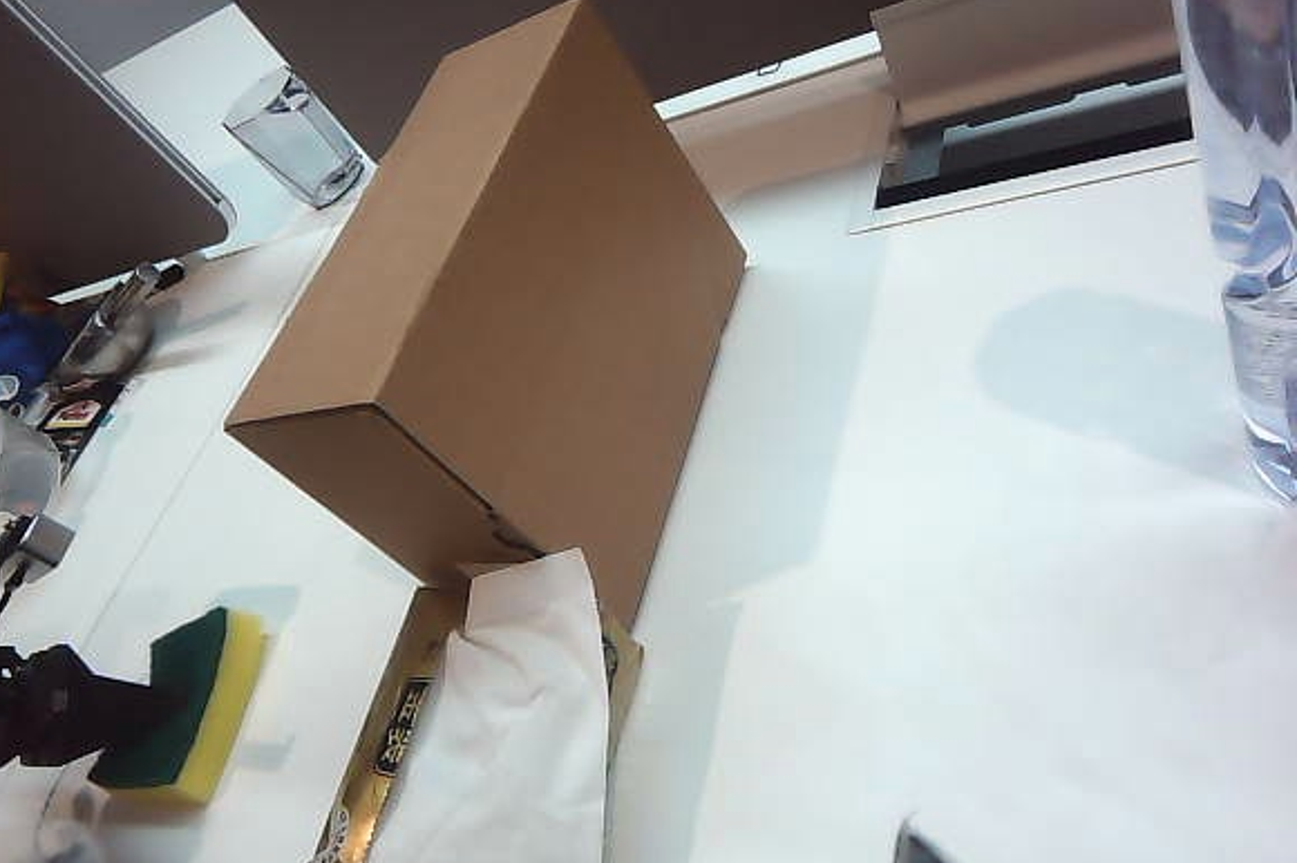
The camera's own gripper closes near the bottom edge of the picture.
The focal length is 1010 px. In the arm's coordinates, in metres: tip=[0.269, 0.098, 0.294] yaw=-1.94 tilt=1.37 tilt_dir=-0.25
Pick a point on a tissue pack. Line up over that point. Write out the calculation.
Tissue pack: at (484, 779)
Where the gripper would land: below the image
Gap right in the image ~ -0.158 m
Gap up in the image ~ 0.140 m
Image right, in the arm's axes = (cos(yaw), sin(yaw)) = (cos(-1.94), sin(-1.94)) = (-0.361, -0.933)
Image up, in the arm's axes = (-sin(yaw), cos(yaw)) = (0.933, -0.361)
Move = gap right * image right + gap up * image up = -0.158 * (-0.361, -0.933) + 0.140 * (0.933, -0.361) = (0.188, 0.097) m
Goal = tip + move = (0.269, 0.098) + (0.188, 0.097) = (0.457, 0.195) m
Distance to move = sqrt(0.188**2 + 0.097**2) = 0.212 m
Lined up before moving (within 0.02 m)? 0.212 >= 0.02, so no
